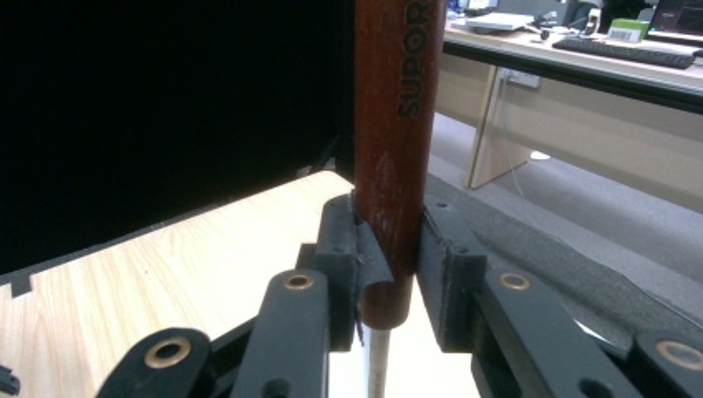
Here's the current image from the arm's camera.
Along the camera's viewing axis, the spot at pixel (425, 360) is 42.4 centimetres out.
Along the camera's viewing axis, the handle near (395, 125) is 7.9 centimetres out.
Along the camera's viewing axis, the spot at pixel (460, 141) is 233.4 centimetres out.
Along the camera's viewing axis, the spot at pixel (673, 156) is 119.5 centimetres out.
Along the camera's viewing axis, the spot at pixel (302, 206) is 67.9 centimetres out.
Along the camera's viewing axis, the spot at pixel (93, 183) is 82.3 centimetres out.
